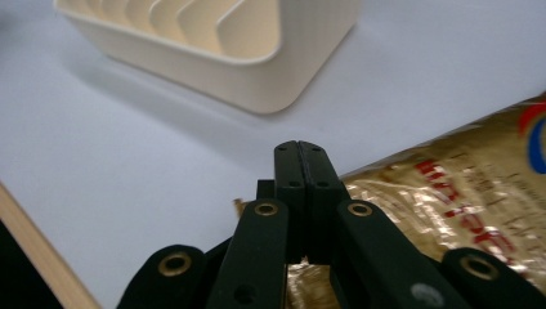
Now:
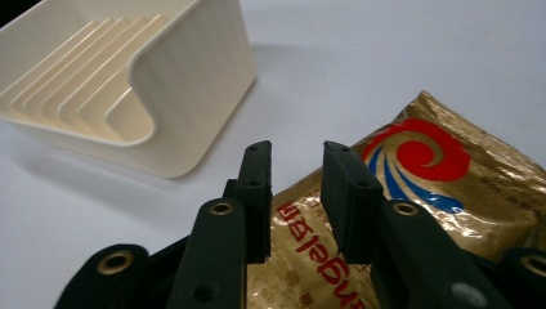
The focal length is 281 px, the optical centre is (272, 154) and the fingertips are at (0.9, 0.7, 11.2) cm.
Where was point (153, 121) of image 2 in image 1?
[280, 39]
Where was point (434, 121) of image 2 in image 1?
out of view
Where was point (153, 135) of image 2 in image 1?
[274, 56]
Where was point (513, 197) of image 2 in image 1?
out of view
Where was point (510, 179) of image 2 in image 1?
out of view
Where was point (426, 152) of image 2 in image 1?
out of view
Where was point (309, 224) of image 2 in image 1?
[458, 189]
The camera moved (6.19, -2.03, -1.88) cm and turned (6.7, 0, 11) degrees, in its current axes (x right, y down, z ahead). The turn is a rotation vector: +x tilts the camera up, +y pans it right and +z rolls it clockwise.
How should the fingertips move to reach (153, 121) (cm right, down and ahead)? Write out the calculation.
Match in image 1: (280, 39)
Lens distortion: small
Without the rotation = (280, 39) rotated by (-6.7, 0, -11) degrees = (262, 76)
Shift in x = 262 - 153 = 109 px
Pixels from centre = 262 - 272 = -10 px
Depth = (focal length · move right - pixels from centre · move ahead) / shift = (281 · 6.19 - (-10) · (-1.88)) / 109 = (1739.39 - 18.8) / 109 = 1720.59 / 109 = 15.8 cm
Right of the camera = (x - centre x) · depth / focal length = (153 - 272) · 15.8 / 281 = -6.7 cm
Down from the camera = (y - centre y) · depth / focal length = (121 - 154) · 15.8 / 281 = -1.9 cm
Offset = (right, down, depth) - fingertips = (-6.7, -1.9, 15.8) - (0.9, 0.7, 11.2) = (-7.6, -2.6, 4.6) cm
Between the fingers? no
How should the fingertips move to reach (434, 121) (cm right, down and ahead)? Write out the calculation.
Match in image 1: out of view, so can't triangulate
Depth ≈ 15.2 cm
Right of the camera = (x - centre x) · depth / focal length = (434 - 272) · 15.2 / 281 = 8.8 cm
Down from the camera = (y - centre y) · depth / focal length = (121 - 154) · 15.2 / 281 = -1.8 cm
Offset = (right, down, depth) - fingertips = (8.8, -1.8, 15.2) - (0.9, 0.7, 11.2) = (7.9, -2.5, 4.0) cm
Between the fingers? no
